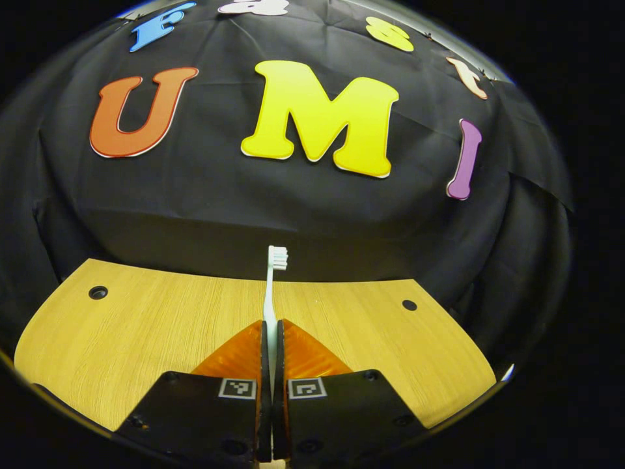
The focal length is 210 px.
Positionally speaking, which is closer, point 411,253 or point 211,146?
point 211,146

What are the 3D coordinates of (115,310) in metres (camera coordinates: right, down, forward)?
(-0.366, 0.169, 0.236)

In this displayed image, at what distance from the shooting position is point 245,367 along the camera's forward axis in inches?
3.09

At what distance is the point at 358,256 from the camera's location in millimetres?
534

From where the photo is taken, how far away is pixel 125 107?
242mm

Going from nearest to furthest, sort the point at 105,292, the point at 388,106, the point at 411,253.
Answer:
the point at 105,292, the point at 388,106, the point at 411,253

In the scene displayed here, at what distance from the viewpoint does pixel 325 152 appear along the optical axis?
0.421 meters

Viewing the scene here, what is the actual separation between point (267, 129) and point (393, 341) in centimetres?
56.9

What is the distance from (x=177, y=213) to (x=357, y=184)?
0.406 metres

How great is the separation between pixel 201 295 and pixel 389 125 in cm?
62.9

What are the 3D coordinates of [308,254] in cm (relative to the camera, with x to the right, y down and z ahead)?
(-0.8, 5.4, 49.4)

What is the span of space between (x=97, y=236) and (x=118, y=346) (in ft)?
1.155

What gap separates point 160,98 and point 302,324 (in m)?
0.646

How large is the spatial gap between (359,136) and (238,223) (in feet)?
1.153

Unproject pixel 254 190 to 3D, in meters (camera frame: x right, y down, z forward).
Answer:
(-0.118, -0.104, 0.409)

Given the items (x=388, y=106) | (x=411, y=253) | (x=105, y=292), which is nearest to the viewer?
(x=105, y=292)

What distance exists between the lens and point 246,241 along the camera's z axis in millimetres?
440

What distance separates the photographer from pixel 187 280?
0.407 meters

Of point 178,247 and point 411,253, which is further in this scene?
point 411,253

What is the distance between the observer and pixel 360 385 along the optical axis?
0.202 feet

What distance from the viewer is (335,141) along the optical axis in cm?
41.7

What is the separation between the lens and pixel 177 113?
306 mm
